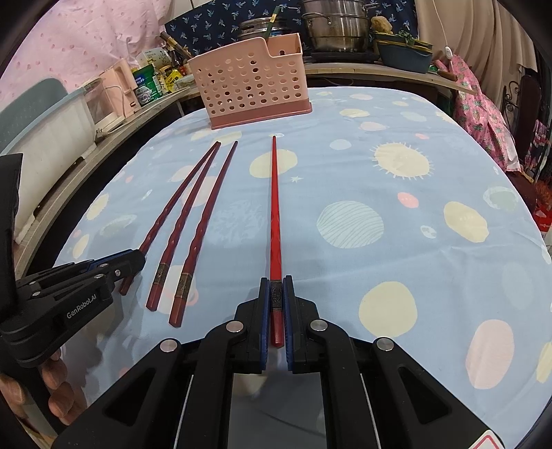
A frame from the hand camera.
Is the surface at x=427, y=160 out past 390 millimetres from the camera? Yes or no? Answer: No.
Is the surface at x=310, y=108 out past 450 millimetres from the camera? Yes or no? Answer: No.
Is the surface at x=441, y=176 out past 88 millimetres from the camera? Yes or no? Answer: Yes.
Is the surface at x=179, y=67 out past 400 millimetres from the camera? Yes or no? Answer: Yes.
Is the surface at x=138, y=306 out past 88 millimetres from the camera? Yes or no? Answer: Yes.
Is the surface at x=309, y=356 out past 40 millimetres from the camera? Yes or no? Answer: Yes.
